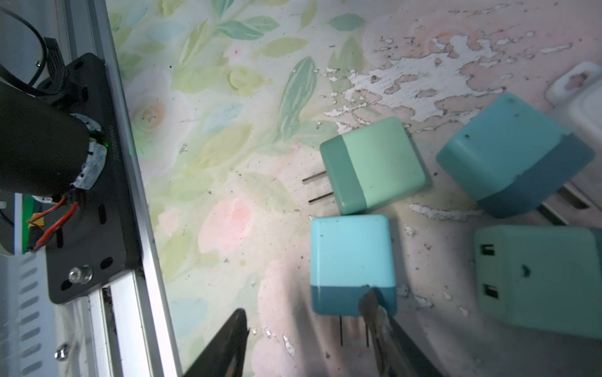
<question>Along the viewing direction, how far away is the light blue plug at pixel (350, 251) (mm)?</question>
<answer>106 mm from the camera.</answer>
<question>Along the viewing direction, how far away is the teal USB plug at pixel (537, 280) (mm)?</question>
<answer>88 mm from the camera.</answer>
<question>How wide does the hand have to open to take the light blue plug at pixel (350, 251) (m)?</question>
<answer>0.04 m wide.</answer>
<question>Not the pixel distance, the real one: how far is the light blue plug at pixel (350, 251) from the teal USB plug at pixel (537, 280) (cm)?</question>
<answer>Roughly 8 cm.</answer>
